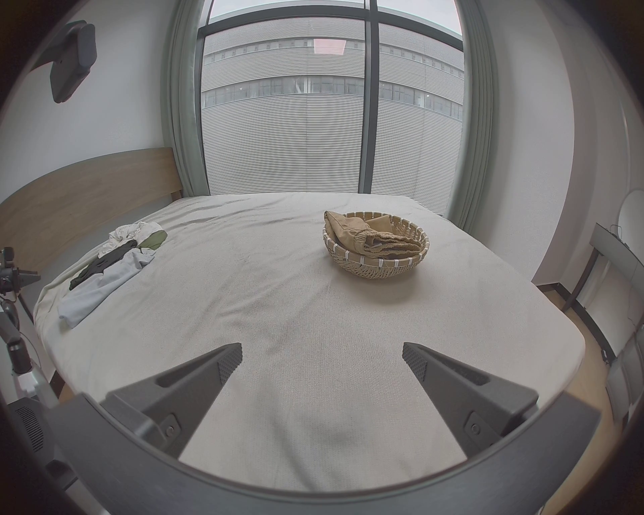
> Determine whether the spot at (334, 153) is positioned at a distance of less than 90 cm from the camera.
No
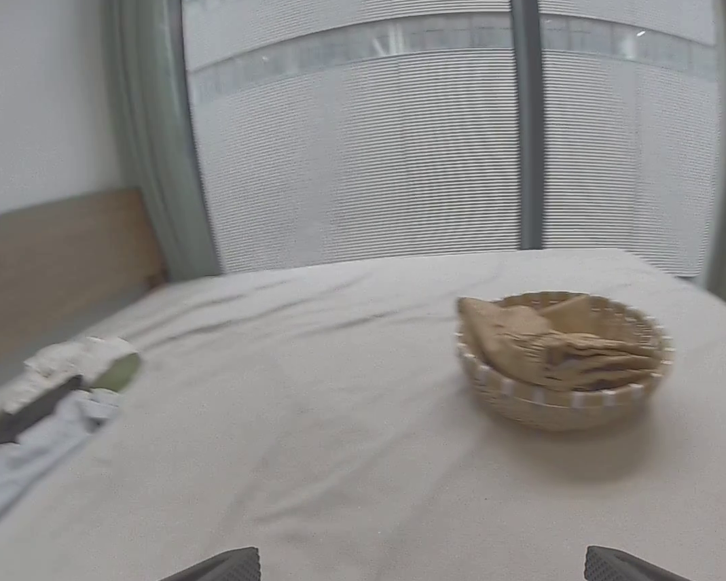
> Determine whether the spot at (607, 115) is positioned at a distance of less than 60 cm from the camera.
No
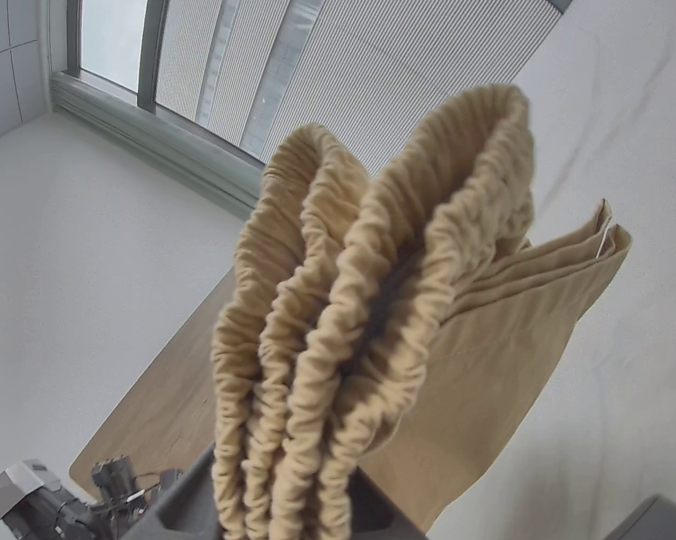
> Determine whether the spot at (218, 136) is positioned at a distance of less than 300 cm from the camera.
Yes
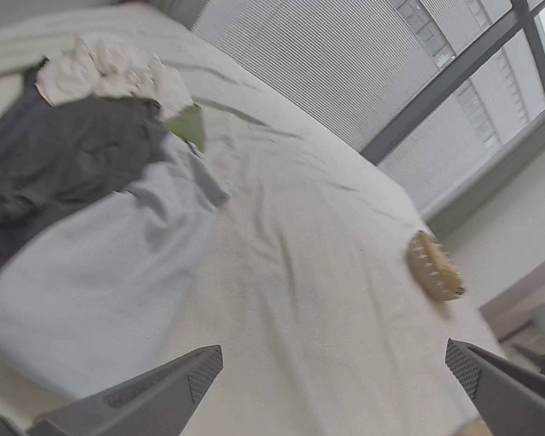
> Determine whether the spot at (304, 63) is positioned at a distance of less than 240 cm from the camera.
Yes
